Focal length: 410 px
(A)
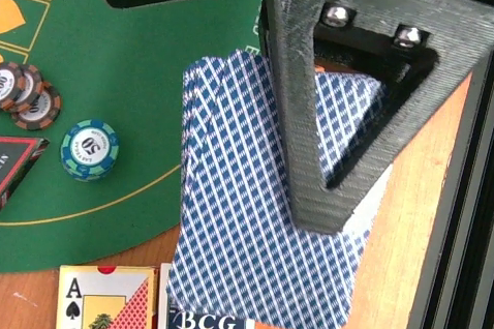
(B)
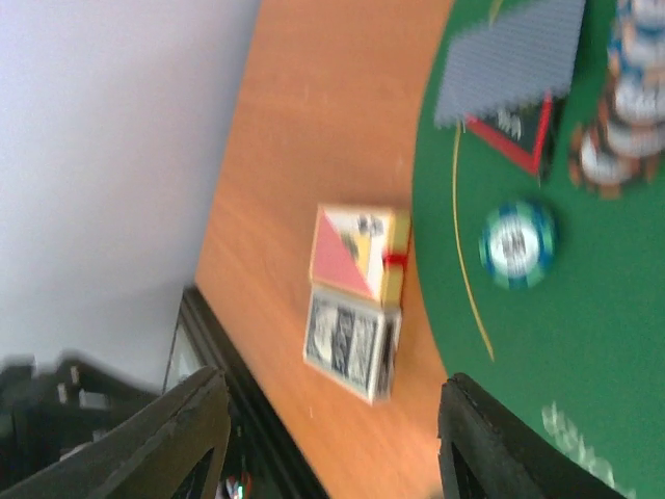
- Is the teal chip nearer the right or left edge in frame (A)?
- left
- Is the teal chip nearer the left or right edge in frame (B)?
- right
